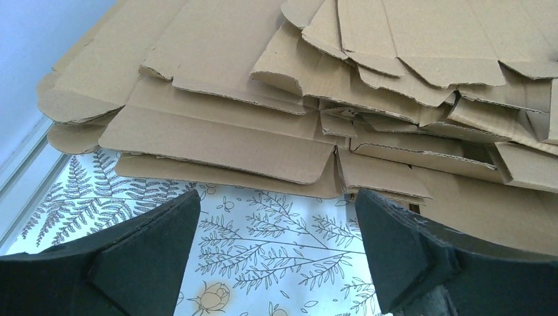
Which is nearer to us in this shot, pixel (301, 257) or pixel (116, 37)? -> pixel (301, 257)
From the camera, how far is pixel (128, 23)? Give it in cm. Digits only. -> 27.7
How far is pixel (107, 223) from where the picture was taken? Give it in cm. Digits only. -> 20.9
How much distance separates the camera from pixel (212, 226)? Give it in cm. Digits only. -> 21.0
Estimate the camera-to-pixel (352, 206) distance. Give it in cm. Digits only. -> 22.0
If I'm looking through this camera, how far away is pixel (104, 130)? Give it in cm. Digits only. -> 20.7
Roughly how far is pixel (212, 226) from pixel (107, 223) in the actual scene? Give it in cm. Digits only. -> 7.9
